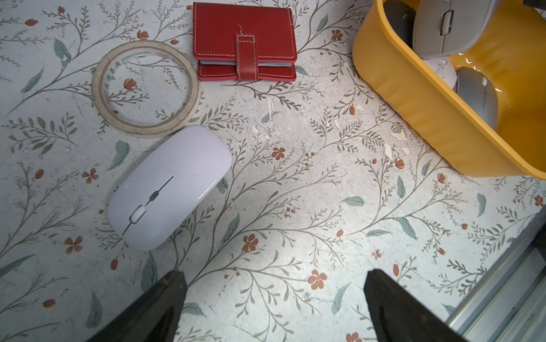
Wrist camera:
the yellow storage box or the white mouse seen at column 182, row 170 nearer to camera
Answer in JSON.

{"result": "white mouse"}

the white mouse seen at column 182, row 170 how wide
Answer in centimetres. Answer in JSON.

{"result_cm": 5.5}

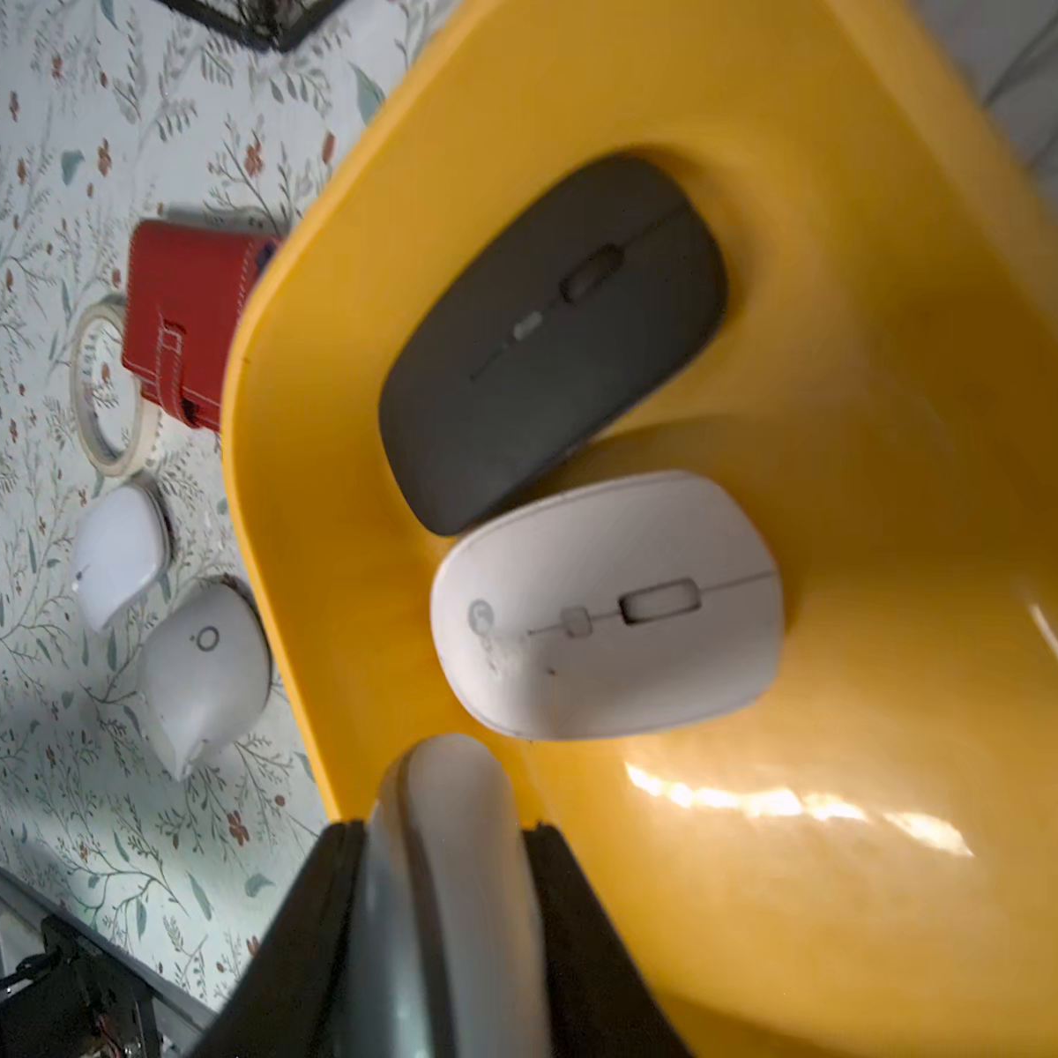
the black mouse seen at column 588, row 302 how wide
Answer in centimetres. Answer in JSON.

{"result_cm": 5.5}

